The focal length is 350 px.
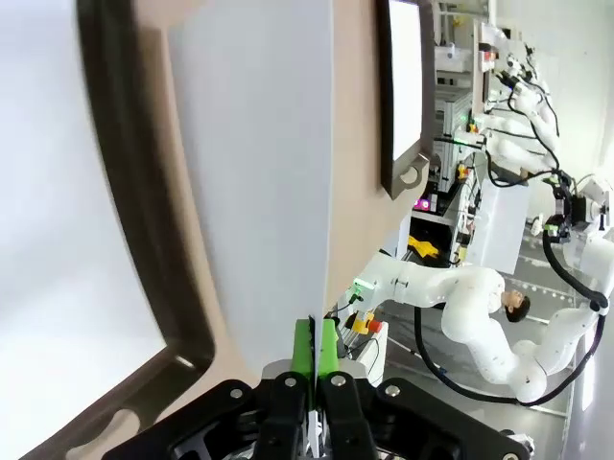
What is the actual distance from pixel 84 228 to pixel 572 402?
4.35 m

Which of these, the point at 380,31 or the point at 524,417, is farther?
the point at 524,417

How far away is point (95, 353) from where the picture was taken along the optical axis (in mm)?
221

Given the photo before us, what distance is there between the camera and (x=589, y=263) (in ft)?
2.06

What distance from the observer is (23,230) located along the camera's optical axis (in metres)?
0.16

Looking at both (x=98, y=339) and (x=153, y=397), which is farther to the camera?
(x=153, y=397)

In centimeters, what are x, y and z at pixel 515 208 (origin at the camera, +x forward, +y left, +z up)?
(209.6, -145.8, 18.0)

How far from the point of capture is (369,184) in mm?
591

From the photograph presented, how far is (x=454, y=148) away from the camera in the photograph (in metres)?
2.08

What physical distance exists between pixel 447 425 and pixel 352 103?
1.511 feet

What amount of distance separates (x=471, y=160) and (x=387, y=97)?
2.11 meters

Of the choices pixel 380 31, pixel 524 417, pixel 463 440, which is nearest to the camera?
pixel 463 440

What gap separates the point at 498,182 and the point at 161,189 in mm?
2444

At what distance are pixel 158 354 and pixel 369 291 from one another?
715 millimetres

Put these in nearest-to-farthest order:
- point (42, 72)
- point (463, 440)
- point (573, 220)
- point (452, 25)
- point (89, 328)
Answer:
point (463, 440)
point (42, 72)
point (89, 328)
point (573, 220)
point (452, 25)

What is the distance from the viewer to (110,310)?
9.01 inches

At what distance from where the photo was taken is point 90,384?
0.720 ft

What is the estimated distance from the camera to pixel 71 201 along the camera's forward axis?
187 mm

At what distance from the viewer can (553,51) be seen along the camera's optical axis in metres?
3.32

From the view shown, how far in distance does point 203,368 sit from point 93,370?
0.11 m

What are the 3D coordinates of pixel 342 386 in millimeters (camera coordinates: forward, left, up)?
(100, -11, -47)

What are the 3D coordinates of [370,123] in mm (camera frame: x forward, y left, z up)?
(537, -106, 181)

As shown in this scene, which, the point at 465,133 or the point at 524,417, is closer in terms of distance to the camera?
the point at 465,133
